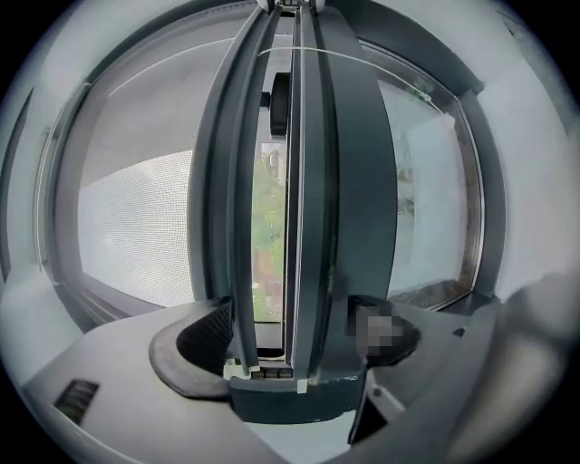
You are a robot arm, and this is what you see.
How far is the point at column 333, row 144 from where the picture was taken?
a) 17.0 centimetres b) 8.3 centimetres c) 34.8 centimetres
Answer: b)
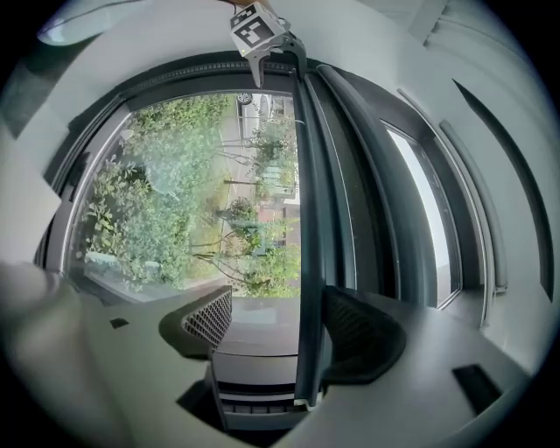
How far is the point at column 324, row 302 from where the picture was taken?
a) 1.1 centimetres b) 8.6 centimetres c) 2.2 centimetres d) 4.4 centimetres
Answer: b)
